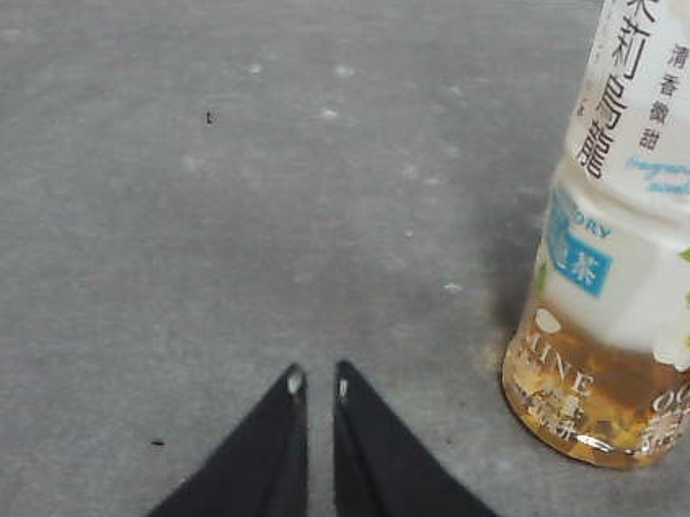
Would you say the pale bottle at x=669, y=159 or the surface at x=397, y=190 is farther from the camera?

surface at x=397, y=190

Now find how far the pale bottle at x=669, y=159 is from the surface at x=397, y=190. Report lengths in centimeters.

21.8

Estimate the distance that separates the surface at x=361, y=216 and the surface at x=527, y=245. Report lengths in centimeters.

8.5

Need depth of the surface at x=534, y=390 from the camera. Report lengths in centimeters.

26.6

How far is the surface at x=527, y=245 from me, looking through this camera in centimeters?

37.5

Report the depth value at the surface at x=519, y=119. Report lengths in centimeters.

49.2

